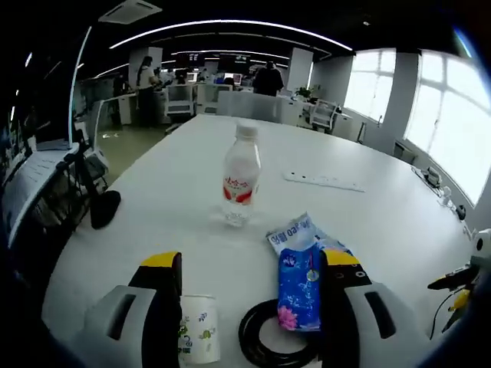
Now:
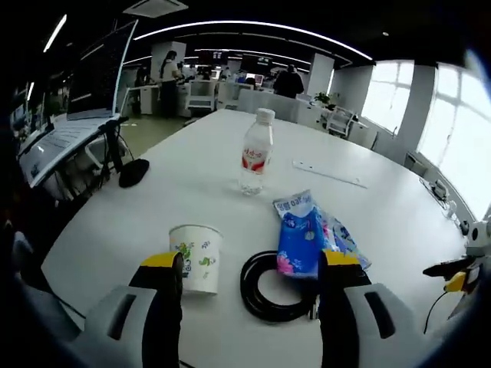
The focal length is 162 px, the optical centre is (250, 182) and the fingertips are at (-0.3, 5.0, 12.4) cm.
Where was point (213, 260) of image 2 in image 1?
[213, 329]
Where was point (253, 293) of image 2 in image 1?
[255, 346]
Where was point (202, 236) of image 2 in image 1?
[198, 308]
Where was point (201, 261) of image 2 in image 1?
[201, 335]
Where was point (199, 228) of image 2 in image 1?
[193, 299]
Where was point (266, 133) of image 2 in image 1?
[251, 151]
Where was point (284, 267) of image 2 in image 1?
[286, 321]
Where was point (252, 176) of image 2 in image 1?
[239, 208]
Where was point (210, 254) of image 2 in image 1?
[209, 325]
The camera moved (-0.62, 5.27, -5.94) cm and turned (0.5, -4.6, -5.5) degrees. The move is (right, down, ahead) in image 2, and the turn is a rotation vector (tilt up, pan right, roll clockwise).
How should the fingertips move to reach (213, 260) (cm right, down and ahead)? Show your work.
Same point in image 1: (213, 329)
Lens distortion: too large to triangulate
Depth by eye ≈ 16.0 cm
Right of the camera ≈ -4.1 cm
Down from the camera ≈ 8.5 cm
From the fingertips = (right, down, depth) - fingertips = (-4.1, 8.5, 16.0) - (-0.3, 5.0, 12.4) = (-3.8, 3.5, 3.6) cm
If I closed now, would that point be between the fingertips? no
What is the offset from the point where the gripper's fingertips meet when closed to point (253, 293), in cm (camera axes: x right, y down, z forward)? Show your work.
Same point in image 1: (255, 346)
Lens distortion: too large to triangulate
Depth by eye ≈ 17.1 cm
Right of the camera ≈ 0.4 cm
Down from the camera ≈ 14.0 cm
From the fingertips = (right, down, depth) - fingertips = (0.4, 14.0, 17.1) - (-0.3, 5.0, 12.4) = (0.7, 9.0, 4.7) cm
If I closed now, would that point be between the fingertips? no
